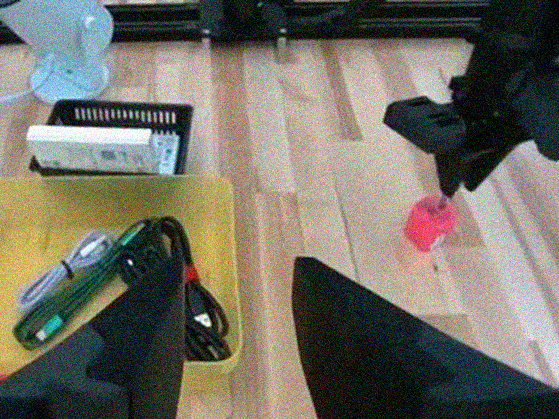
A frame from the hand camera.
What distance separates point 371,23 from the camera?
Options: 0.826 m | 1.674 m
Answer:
0.826 m
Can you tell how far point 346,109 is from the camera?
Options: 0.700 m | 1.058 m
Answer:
0.700 m
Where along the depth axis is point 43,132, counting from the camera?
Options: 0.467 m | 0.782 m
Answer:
0.467 m
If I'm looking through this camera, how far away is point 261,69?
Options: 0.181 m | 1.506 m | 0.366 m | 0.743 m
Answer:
0.743 m
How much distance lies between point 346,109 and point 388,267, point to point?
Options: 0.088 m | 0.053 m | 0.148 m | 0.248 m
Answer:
0.248 m
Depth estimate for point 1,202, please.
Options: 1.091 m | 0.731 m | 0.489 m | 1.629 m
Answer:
0.489 m
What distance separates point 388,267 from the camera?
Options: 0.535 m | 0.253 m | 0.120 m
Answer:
0.535 m
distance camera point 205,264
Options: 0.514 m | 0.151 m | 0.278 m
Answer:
0.514 m
